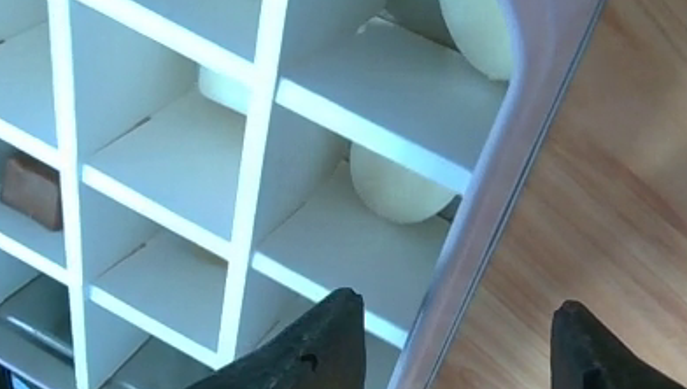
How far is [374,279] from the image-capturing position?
172 mm

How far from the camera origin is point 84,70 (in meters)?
0.171

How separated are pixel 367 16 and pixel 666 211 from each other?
3.30 inches

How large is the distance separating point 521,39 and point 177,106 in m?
0.116

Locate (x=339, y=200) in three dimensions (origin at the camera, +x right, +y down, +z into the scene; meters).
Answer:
(0.000, 0.002, 0.186)

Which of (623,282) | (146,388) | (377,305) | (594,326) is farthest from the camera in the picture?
(146,388)

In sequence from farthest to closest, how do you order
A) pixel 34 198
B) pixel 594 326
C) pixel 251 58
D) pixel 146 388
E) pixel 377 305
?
pixel 146 388 > pixel 34 198 > pixel 377 305 > pixel 251 58 > pixel 594 326

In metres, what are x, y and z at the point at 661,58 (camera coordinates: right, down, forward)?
(0.069, -0.030, 0.154)

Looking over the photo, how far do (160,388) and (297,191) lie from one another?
0.434ft

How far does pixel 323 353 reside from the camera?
0.115 meters

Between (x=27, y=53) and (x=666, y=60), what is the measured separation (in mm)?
157

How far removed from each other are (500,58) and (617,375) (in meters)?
0.078

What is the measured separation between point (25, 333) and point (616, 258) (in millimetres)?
188

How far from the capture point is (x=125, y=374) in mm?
272

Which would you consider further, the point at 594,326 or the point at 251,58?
the point at 251,58

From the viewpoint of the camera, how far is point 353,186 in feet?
0.620

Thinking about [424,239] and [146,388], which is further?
[146,388]

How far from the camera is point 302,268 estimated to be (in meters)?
0.172

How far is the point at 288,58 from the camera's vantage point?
0.471 ft

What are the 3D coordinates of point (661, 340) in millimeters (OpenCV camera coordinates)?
(86, 40, 191)

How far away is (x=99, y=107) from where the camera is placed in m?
0.180

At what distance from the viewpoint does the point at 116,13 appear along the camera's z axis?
15.6 centimetres

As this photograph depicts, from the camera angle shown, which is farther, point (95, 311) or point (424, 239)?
point (95, 311)
